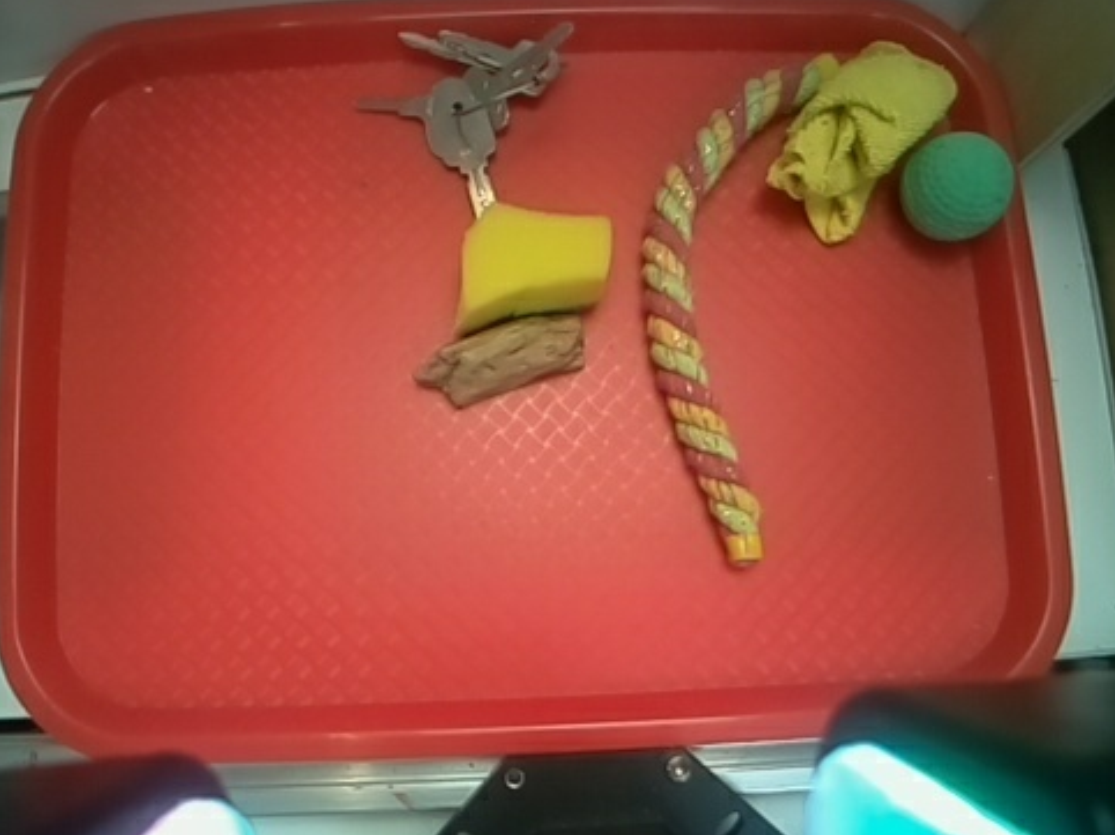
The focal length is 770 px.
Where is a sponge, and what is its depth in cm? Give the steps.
Location: (528, 262)
Edges: (460, 267), (608, 278)
Size in the image = √((608 - 460)² + (278 - 267)²) = 148 px
True size ≈ 5.5 cm
Depth = focal length × true size / size in the image = 770 × 5.5 / 148 = 28.6 cm
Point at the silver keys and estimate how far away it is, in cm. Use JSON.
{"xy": [470, 98], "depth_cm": 31.0}
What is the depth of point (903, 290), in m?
0.315
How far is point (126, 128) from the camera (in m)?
0.310
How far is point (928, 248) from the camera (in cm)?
31.7
